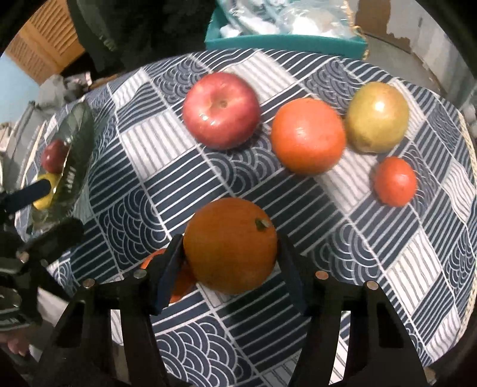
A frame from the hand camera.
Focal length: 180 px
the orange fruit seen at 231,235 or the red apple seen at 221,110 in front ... The orange fruit.
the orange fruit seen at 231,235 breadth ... 55 mm.
